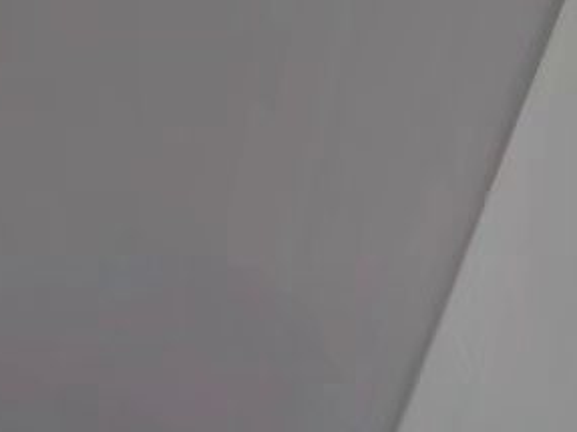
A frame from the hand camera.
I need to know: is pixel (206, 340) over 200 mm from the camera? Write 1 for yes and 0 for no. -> 1
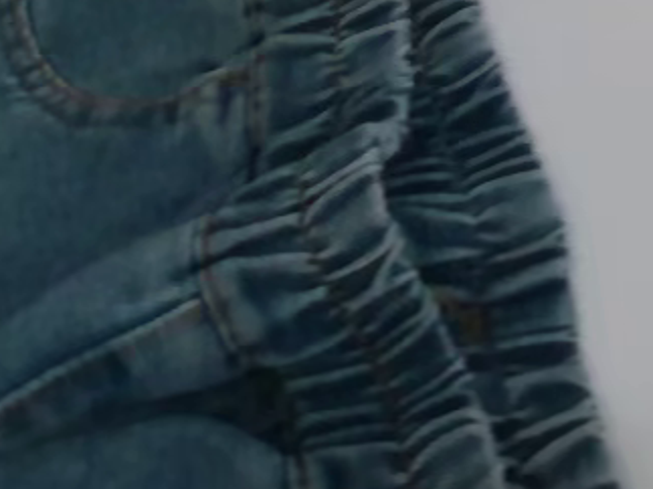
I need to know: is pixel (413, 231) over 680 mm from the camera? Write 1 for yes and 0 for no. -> 0
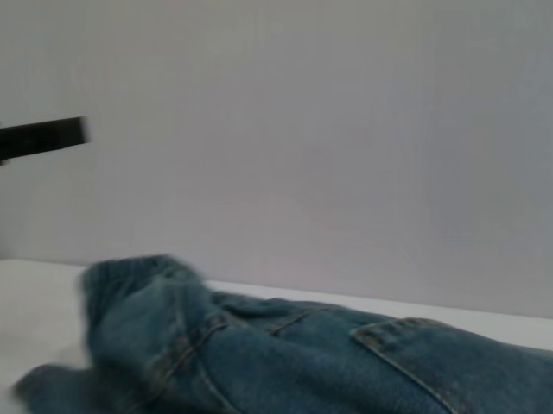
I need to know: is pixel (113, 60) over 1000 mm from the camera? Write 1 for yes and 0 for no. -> 0
